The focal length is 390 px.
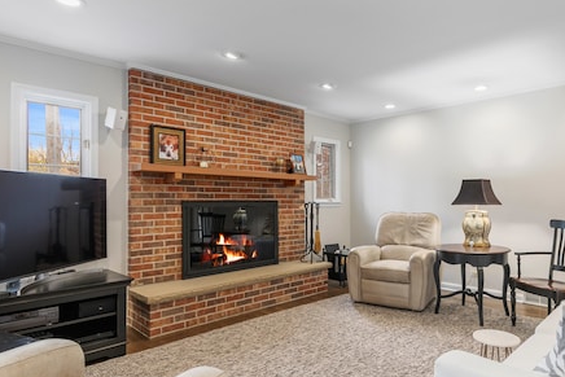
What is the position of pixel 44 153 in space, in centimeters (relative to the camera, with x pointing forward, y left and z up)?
(334, 186, 27)

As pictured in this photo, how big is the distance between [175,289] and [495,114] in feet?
12.4

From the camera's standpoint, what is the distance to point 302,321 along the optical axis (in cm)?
350

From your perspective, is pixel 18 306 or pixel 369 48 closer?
pixel 18 306

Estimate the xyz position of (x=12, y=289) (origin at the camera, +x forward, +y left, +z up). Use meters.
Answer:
(2.71, 1.72, -0.66)

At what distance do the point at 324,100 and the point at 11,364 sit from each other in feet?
12.8

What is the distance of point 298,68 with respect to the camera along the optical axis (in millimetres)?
3561

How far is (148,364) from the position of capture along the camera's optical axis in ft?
8.99

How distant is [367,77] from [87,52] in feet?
7.92

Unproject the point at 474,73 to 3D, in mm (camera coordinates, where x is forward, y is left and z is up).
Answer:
(3463, -1798, 1075)

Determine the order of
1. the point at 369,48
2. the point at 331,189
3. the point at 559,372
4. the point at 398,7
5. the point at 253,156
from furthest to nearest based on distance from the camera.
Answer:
1. the point at 331,189
2. the point at 253,156
3. the point at 369,48
4. the point at 398,7
5. the point at 559,372

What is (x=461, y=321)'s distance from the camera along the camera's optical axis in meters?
3.33

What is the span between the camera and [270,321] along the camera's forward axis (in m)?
3.54

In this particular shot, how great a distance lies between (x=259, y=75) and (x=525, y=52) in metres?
2.33

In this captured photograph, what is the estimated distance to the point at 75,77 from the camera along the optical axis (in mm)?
3459

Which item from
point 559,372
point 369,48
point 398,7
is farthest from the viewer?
point 369,48

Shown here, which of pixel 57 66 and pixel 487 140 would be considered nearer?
pixel 57 66

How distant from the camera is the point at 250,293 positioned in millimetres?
3936

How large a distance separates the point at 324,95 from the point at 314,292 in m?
2.28

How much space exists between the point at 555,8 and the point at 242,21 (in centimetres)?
199

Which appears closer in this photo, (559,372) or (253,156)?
(559,372)

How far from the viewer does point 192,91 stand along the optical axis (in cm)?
402

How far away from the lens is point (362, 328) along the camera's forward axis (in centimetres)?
326
